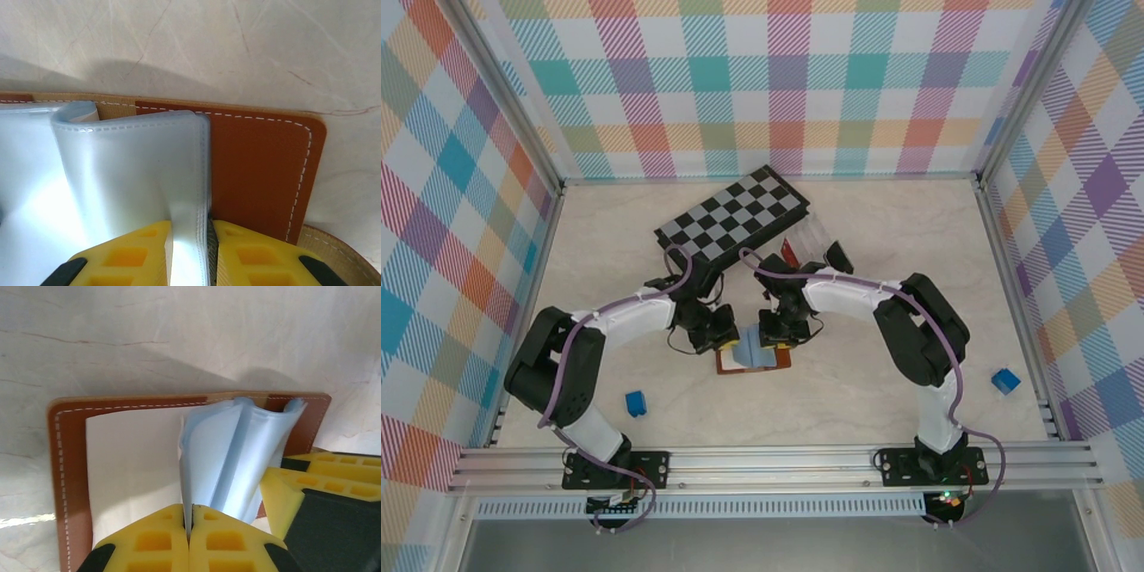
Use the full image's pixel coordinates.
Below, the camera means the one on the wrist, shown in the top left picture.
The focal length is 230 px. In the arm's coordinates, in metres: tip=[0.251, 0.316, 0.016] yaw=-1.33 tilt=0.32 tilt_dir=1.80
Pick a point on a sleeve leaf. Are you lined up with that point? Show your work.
Sleeve leaf: at (131, 173)
Spot straight below the gripper: (191, 231)
Gap right in the image ≈ -0.018 m
Gap up in the image ≈ 0.029 m
Image right, in the arm's axes = (cos(yaw), sin(yaw)) = (cos(-1.33), sin(-1.33)) = (0.238, -0.971)
Image up, in the arm's axes = (-sin(yaw), cos(yaw)) = (0.971, 0.238)
Move = gap right × image right + gap up × image up = -0.018 × (0.238, -0.971) + 0.029 × (0.971, 0.238) = (0.024, 0.024) m
New position = tip + move = (0.251, 0.316) + (0.024, 0.024) = (0.275, 0.340) m
Length of the move = √(0.024² + 0.024²) = 0.034 m
Lined up (within 0.02 m)? 0.034 ≥ 0.02, so no
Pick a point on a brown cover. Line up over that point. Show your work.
Brown cover: at (262, 173)
Spot straight below the gripper: (191, 231)
Gap right in the image ≈ 0.023 m
Gap up in the image ≈ 0.031 m
Image right, in the arm's axes = (cos(yaw), sin(yaw)) = (cos(-1.33), sin(-1.33)) = (0.238, -0.971)
Image up, in the arm's axes = (-sin(yaw), cos(yaw)) = (0.971, 0.238)
Move = gap right × image right + gap up × image up = 0.023 × (0.238, -0.971) + 0.031 × (0.971, 0.238) = (0.036, -0.015) m
New position = tip + move = (0.251, 0.316) + (0.036, -0.015) = (0.287, 0.301) m
Length of the move = √(0.036² + (-0.015)²) = 0.039 m
Lined up to begin with (within 0.02 m)? 0.039 ≥ 0.02, so no
